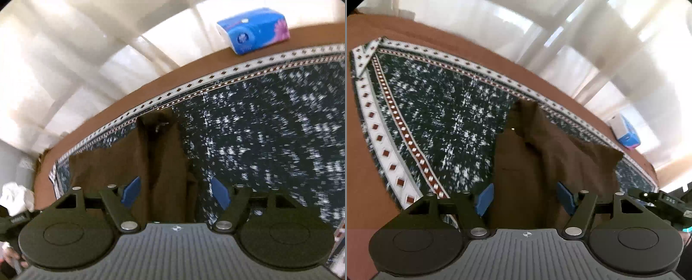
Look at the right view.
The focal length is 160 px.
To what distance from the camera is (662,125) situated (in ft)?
1.66

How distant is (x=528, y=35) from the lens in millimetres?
330

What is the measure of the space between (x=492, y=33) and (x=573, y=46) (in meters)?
0.21

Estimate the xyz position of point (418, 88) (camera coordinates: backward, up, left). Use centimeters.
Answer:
(-18.7, 8.2, 15.3)

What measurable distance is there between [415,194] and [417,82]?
0.16 metres

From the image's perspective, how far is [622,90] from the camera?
0.43 meters

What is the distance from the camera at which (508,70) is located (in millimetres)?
333

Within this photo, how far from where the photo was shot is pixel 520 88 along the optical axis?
317mm

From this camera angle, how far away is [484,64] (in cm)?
29.6

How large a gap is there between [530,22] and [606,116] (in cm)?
41.6

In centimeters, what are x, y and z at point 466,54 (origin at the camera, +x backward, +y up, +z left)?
(-28.1, 18.6, 11.9)

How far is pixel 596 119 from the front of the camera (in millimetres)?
480

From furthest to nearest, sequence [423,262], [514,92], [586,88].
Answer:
1. [586,88]
2. [514,92]
3. [423,262]

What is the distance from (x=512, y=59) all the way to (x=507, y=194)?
1.174ft

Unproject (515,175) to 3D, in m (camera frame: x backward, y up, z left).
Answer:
(-0.192, -0.037, 0.011)

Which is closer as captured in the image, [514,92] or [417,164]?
[417,164]

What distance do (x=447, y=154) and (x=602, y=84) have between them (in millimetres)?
448

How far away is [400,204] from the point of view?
0.12 meters

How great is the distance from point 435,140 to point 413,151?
31 millimetres

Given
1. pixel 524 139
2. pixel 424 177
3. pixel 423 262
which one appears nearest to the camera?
pixel 423 262

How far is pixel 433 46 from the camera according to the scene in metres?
0.24

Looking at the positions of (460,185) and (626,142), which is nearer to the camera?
(460,185)

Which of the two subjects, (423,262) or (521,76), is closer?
(423,262)
